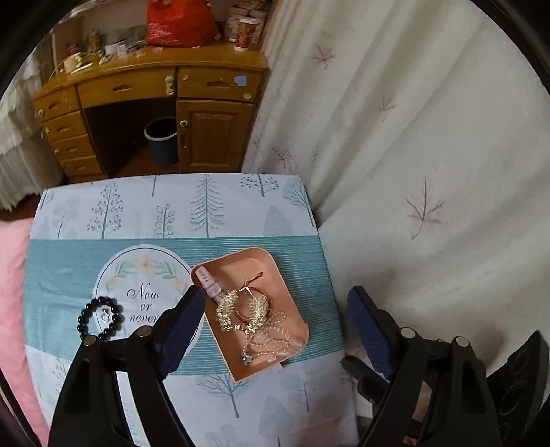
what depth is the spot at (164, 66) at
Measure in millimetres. 524
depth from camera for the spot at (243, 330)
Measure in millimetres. 305
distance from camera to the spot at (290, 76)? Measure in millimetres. 423
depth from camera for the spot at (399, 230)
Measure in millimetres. 228
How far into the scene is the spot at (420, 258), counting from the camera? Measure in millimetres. 205
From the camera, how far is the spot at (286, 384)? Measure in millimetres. 283
